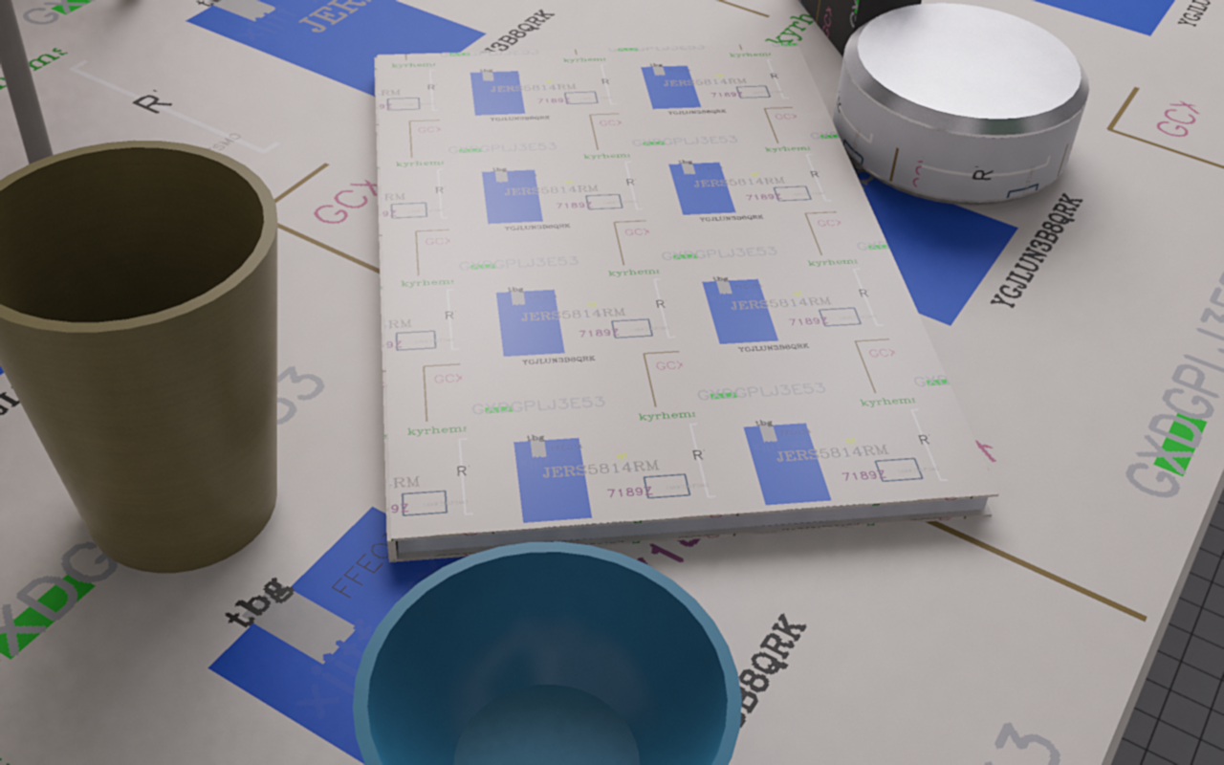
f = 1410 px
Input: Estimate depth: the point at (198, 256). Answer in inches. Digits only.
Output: 13.9
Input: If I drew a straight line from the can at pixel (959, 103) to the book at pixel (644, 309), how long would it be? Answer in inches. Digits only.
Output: 5.3
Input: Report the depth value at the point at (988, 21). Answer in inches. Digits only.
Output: 20.1
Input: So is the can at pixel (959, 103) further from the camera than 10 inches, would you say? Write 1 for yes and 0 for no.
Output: 1
